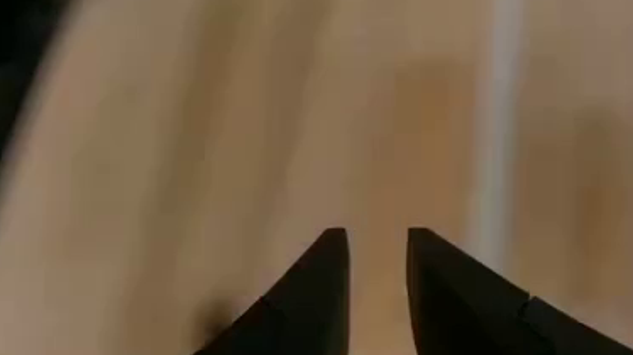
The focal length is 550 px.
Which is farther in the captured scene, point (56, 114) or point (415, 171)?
point (415, 171)

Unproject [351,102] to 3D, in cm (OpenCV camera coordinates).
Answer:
(2.1, -4.4, 32.4)

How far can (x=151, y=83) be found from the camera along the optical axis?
0.306 meters

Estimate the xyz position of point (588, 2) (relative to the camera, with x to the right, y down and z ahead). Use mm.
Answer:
(187, -121, 368)

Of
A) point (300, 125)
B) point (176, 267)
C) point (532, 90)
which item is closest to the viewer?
point (176, 267)

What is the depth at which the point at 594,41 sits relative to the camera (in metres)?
0.363

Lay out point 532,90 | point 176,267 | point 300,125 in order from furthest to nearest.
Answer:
point 532,90 > point 300,125 > point 176,267

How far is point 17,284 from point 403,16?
26.1 cm

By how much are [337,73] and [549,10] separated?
0.156 metres

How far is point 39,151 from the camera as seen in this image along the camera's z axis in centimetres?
28.9

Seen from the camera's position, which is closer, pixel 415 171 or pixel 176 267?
pixel 176 267

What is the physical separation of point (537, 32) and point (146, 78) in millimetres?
248

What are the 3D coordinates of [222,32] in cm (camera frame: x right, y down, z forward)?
(-5.4, -8.4, 31.9)

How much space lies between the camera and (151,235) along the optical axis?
29.1cm

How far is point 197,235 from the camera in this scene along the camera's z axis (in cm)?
29.5

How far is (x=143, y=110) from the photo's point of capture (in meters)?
0.302

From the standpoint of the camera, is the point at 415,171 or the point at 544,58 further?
the point at 544,58

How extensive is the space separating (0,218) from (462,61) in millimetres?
273

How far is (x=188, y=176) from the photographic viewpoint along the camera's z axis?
0.300 metres

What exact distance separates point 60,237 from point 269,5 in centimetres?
17.3

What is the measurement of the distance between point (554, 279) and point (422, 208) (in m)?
0.091

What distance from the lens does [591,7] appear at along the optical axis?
1.206 ft

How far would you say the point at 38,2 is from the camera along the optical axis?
0.294 m
